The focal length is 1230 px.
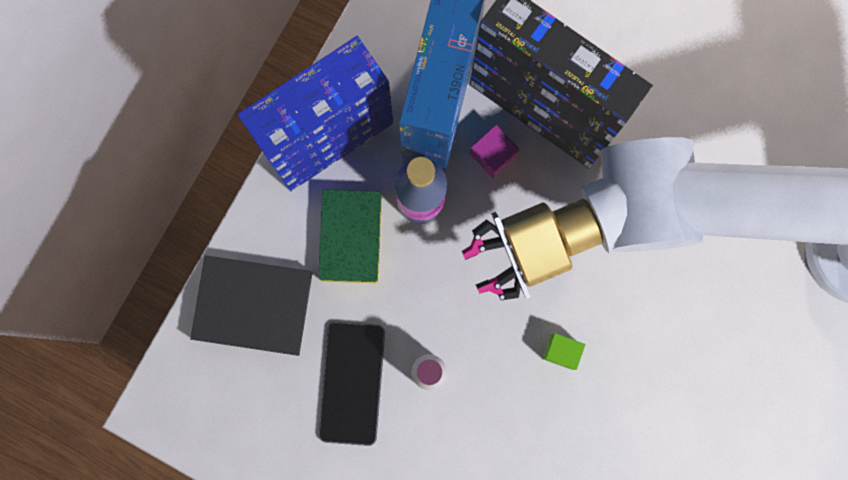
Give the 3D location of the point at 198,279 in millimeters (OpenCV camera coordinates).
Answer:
(-283, 50, 1549)

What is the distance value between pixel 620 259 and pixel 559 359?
0.158m

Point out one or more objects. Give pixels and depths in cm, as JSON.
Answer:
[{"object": "box", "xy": [251, 305], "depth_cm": 151.9}, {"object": "bottle", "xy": [429, 372], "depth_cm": 143.5}]

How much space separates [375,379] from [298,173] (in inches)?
10.71

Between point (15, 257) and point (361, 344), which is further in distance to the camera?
point (15, 257)

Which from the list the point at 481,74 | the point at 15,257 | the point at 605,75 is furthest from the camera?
the point at 15,257

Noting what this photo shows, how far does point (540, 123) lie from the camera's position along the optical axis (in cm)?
151.5

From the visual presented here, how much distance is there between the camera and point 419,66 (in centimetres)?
130.1

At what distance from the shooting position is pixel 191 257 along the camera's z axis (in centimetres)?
247.7

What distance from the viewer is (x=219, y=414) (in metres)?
1.532

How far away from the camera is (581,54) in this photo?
1288mm

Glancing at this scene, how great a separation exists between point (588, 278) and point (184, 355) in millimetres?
515

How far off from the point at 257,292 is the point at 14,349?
112.7 centimetres

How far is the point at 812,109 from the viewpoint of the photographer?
5.168 ft

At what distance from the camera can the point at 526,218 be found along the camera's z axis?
1.375 m

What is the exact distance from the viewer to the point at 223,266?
5.000 ft

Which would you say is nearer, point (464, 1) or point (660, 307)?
point (464, 1)

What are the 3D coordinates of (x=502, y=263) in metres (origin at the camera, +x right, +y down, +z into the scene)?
(0.099, 0.030, 1.553)
